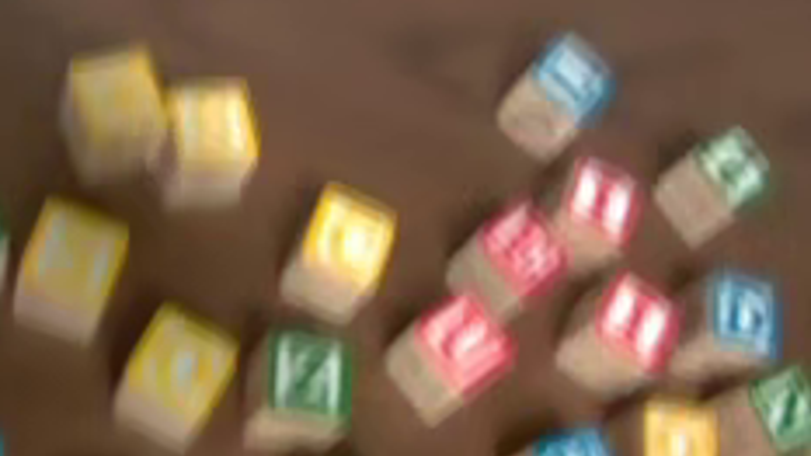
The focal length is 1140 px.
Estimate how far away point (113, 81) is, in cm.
40.5
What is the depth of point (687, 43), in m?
0.536
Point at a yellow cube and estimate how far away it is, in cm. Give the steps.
Position in the image: (74, 255)
Edge pixels: (48, 331), (89, 209)
Size in the image = sqrt((89 - 48)**2 + (331 - 209)**2) = 129 px
Physical size ~ 4.5 cm
Distance = focal length * physical size / size in the image = 1140 * 4.5 / 129 = 39.8 cm
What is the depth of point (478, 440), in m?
0.431
